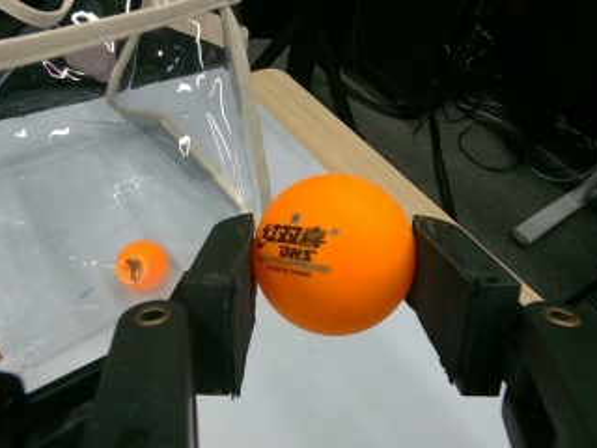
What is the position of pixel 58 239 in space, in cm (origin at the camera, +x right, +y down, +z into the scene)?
(-20.6, 1.4, 34.7)

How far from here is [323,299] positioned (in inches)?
3.31

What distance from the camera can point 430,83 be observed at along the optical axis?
1.590 metres

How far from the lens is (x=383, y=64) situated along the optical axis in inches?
62.05

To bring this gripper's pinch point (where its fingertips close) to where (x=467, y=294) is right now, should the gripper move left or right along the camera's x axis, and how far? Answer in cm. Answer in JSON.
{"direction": "right", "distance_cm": 2.0}

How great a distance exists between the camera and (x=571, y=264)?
1282 mm

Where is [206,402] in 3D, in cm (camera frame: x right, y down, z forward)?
(-6.5, 12.5, 28.5)

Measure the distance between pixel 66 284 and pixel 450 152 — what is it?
1.483 metres

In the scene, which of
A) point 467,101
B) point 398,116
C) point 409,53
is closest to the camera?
point 409,53

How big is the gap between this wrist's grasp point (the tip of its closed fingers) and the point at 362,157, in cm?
41.0

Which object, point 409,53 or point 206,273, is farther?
point 409,53

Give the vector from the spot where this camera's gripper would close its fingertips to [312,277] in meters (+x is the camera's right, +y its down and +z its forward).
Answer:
(-0.006, 0.005, -0.029)

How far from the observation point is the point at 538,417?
6.3cm

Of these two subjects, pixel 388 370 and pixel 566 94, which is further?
pixel 566 94

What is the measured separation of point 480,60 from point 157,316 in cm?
197.4

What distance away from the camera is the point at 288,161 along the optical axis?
0.452 metres

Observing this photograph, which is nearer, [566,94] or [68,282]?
[68,282]

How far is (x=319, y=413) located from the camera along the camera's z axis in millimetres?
292

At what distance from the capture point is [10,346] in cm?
28.8

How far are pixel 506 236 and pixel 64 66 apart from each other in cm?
131.7

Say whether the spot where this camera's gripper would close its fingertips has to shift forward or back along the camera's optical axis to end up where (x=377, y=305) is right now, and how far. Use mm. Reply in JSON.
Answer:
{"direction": "back", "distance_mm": 26}

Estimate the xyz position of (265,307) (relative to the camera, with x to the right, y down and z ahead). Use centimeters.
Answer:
(-2.7, 6.9, 33.7)

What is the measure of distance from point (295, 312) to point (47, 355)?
0.278 meters

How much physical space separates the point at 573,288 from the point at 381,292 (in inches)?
55.73

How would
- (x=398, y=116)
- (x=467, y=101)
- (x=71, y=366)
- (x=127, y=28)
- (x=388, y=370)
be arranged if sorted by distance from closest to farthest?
(x=127, y=28)
(x=71, y=366)
(x=388, y=370)
(x=398, y=116)
(x=467, y=101)

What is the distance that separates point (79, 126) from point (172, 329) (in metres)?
0.445

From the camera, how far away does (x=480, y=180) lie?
147.1 cm
